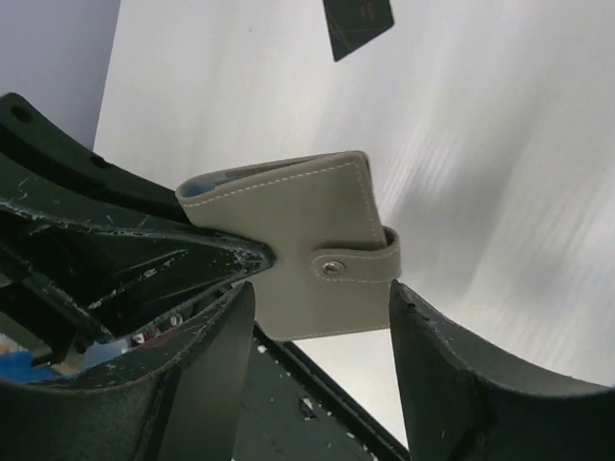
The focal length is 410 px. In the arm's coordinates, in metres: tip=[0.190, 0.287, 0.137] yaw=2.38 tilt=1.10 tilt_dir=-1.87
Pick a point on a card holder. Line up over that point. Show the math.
Card holder: pixel (309, 206)
Spot straight below the gripper: (461, 279)
Error right in the picture ≈ -0.011 m
Error up in the picture ≈ 0.033 m
Picture right, in the arm's axes = (cos(yaw), sin(yaw)) = (cos(2.38), sin(2.38)) = (-0.724, 0.690)
Picture up, in the arm's axes = (-sin(yaw), cos(yaw)) = (-0.690, -0.724)
Move = error right * picture right + error up * picture up = -0.011 * (-0.724, 0.690) + 0.033 * (-0.690, -0.724) = (-0.015, -0.031) m
Goal = tip + move = (0.190, 0.287) + (-0.015, -0.031) = (0.175, 0.256) m
Distance to move = sqrt((-0.015)^2 + (-0.031)^2) = 0.034 m
Lined up before the move (within 0.02 m)? 0.034 >= 0.02, so no
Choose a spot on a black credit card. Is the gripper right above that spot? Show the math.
Black credit card: pixel (359, 15)
Spot straight below the gripper: (461, 279)
Error right in the picture ≈ -0.070 m
Error up in the picture ≈ 0.185 m
Picture right, in the arm's axes = (cos(yaw), sin(yaw)) = (cos(2.38), sin(2.38)) = (-0.724, 0.690)
Picture up, in the arm's axes = (-sin(yaw), cos(yaw)) = (-0.690, -0.724)
Move = error right * picture right + error up * picture up = -0.070 * (-0.724, 0.690) + 0.185 * (-0.690, -0.724) = (-0.077, -0.182) m
Goal = tip + move = (0.190, 0.287) + (-0.077, -0.182) = (0.113, 0.105) m
Distance to move = sqrt((-0.077)^2 + (-0.182)^2) = 0.198 m
Lined up (within 0.02 m)? 0.198 >= 0.02, so no
